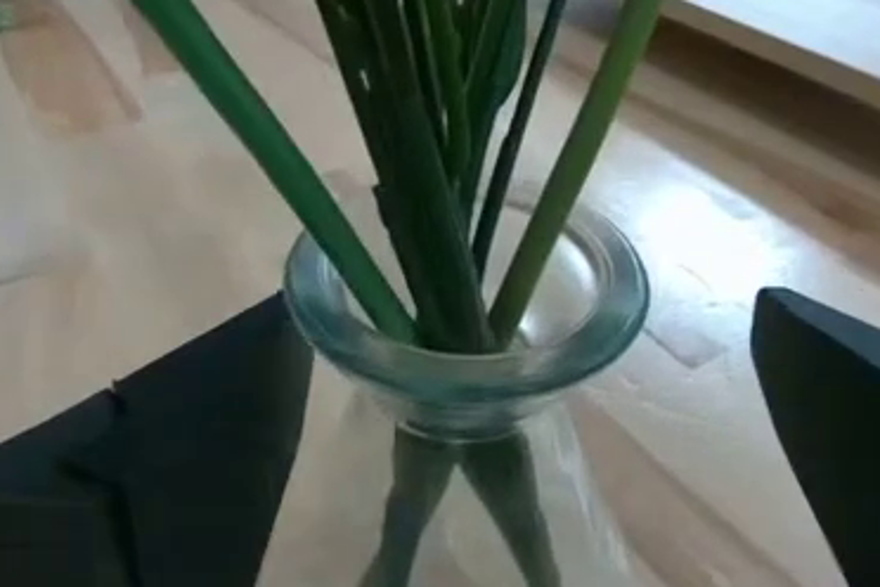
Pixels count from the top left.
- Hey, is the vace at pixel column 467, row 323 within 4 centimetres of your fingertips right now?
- Yes
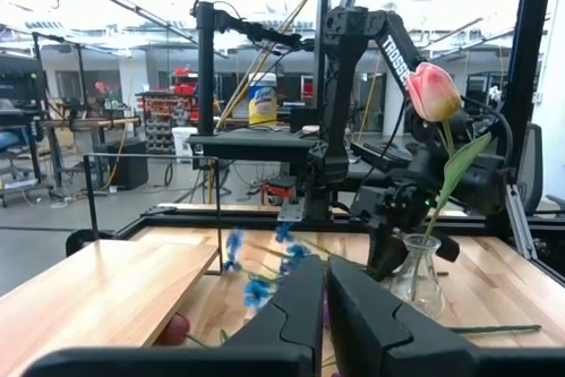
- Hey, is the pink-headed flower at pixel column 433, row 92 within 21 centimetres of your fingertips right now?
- No
